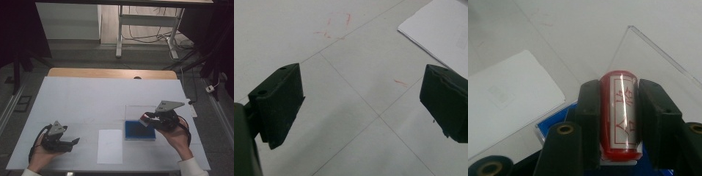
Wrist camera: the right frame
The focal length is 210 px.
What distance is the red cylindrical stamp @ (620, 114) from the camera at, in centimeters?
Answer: Roughly 8.6cm.
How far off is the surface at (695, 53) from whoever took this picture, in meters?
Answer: Estimated at 0.288m.
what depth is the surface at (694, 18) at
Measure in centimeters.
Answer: Maybe 32.9cm.
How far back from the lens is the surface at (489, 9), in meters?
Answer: Roughly 0.353m from the viewpoint.
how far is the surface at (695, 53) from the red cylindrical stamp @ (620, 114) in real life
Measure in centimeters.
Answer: Just about 25.8cm.
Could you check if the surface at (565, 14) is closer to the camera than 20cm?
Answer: No
